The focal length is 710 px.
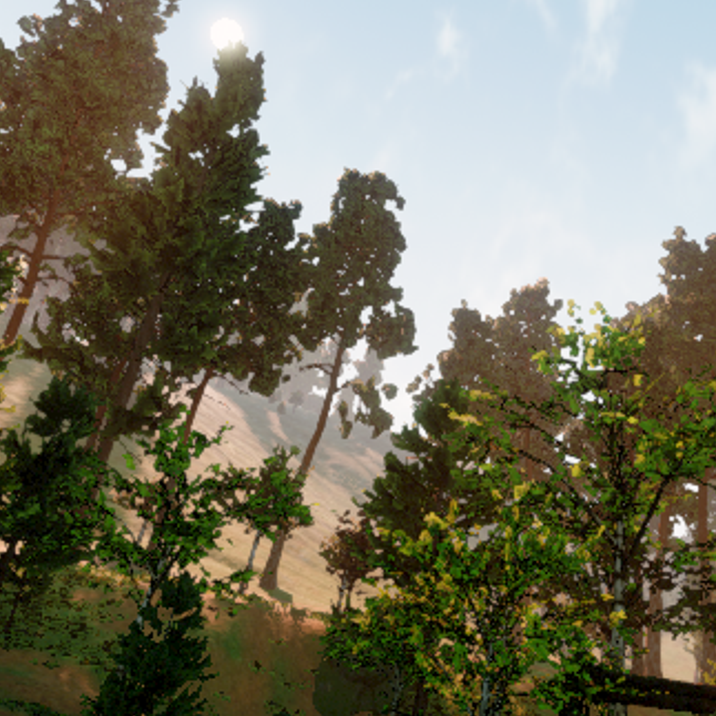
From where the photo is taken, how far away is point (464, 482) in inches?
934

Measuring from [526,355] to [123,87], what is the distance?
3881cm

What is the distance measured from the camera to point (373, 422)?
50.8 meters

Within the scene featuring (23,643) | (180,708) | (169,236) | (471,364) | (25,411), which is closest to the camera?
(180,708)

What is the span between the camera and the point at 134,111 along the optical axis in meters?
52.3

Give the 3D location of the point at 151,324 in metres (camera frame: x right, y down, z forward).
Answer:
(-11.44, -2.31, 43.06)

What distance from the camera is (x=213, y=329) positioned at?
40964 mm

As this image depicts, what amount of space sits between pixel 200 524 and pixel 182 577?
14.1ft

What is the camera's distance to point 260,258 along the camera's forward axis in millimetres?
48529

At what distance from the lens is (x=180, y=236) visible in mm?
40562

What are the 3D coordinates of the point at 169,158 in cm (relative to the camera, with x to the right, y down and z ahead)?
(-1097, -1224, 4341)

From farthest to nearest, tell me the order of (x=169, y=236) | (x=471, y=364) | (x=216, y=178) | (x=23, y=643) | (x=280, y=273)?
(x=471, y=364), (x=280, y=273), (x=216, y=178), (x=169, y=236), (x=23, y=643)

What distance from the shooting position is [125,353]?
4288 cm

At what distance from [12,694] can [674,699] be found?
18.8 meters

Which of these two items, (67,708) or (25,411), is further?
(25,411)

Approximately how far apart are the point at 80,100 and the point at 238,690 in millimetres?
31607

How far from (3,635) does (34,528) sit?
6599 millimetres

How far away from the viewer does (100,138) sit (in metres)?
49.7

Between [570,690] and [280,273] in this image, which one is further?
[280,273]

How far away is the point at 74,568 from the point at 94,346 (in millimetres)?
12979

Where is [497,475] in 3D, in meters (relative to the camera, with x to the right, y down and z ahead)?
(4.69, 3.68, 23.41)

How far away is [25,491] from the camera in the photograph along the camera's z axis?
24842 mm
